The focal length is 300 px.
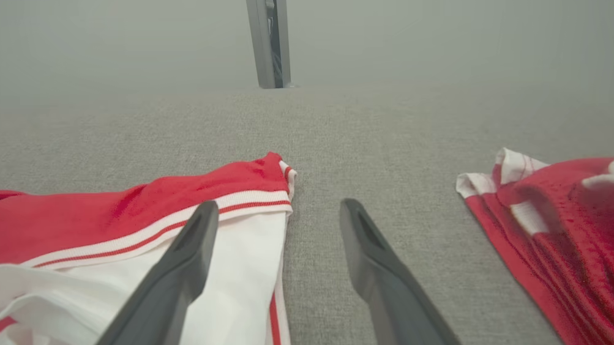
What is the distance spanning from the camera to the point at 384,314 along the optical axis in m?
0.076

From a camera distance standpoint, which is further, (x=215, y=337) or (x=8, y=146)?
(x=8, y=146)

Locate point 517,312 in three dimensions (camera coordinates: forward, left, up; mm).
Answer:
(146, -94, -63)

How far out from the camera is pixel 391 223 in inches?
7.23

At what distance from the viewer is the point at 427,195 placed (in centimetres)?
20.2

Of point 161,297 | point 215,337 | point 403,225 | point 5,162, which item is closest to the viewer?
point 161,297

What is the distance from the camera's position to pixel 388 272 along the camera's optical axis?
0.083m

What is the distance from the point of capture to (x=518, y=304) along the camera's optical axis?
149 mm

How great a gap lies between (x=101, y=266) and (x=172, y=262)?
0.325 ft

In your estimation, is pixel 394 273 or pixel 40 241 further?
pixel 40 241

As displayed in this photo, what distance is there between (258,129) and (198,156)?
0.201 ft

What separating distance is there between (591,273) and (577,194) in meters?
0.043

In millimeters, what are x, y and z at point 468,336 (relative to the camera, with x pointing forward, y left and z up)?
(138, -69, -70)

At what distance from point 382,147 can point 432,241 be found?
0.092 m

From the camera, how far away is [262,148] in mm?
247

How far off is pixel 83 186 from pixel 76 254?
8.7cm

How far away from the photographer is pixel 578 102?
1.022 feet

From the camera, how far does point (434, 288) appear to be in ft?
0.503

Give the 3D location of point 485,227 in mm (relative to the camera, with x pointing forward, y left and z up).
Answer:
(179, -98, -31)

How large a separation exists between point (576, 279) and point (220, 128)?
259 millimetres

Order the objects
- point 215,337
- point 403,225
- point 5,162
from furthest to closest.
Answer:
point 5,162 > point 403,225 > point 215,337

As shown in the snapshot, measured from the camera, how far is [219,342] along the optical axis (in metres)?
0.124

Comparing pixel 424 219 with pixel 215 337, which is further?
pixel 424 219
